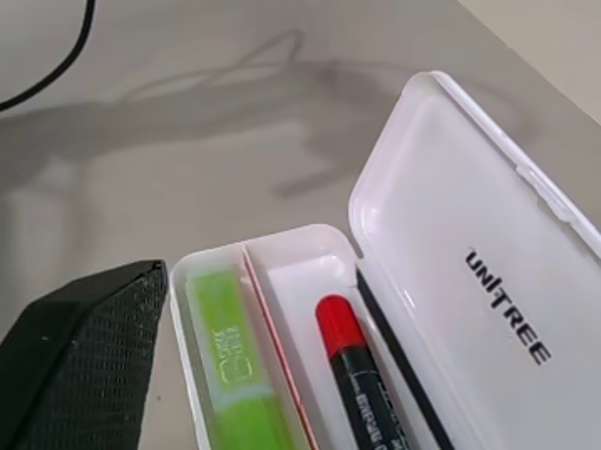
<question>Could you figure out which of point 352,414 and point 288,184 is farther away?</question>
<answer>point 288,184</answer>
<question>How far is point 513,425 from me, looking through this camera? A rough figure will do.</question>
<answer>21 cm</answer>
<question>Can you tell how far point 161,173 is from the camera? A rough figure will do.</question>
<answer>38 cm</answer>
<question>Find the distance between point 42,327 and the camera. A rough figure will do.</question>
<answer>7 cm</answer>
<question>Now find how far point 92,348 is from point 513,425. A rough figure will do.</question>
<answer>17 cm</answer>
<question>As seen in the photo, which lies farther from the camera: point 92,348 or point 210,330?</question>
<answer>point 210,330</answer>
